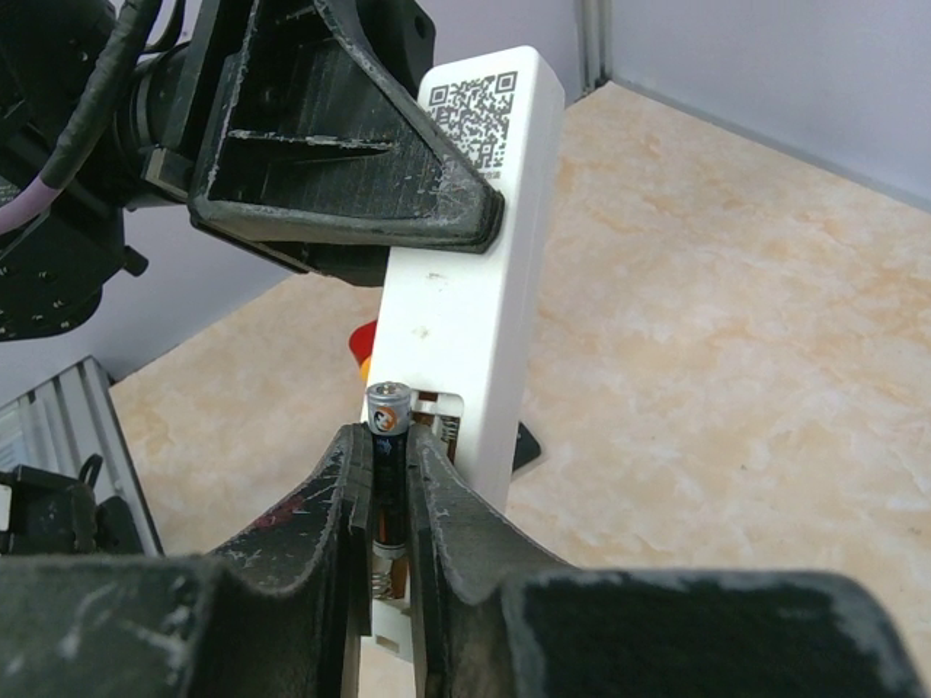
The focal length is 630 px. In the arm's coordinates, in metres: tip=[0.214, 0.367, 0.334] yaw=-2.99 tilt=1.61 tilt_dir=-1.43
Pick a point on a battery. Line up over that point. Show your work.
Battery: at (390, 396)
Going straight down, the gripper lands at: (389, 439)
Error right in the image ≈ 0.004 m
Error up in the image ≈ 0.000 m
Image right, in the arm's axes = (cos(yaw), sin(yaw)) = (cos(-2.99), sin(-2.99)) = (-0.989, -0.151)
Image up, in the arm's axes = (-sin(yaw), cos(yaw)) = (0.151, -0.989)
Move = error right × image right + error up × image up = 0.004 × (-0.989, -0.151) + 0.000 × (0.151, -0.989) = (-0.004, -0.001) m
New position = tip + move = (0.214, 0.367) + (-0.004, -0.001) = (0.210, 0.366) m
Distance to move = √((-0.004)² + (-0.001)²) = 0.004 m
Lined up before moving (within 0.02 m)? 0.004 < 0.02, so yes
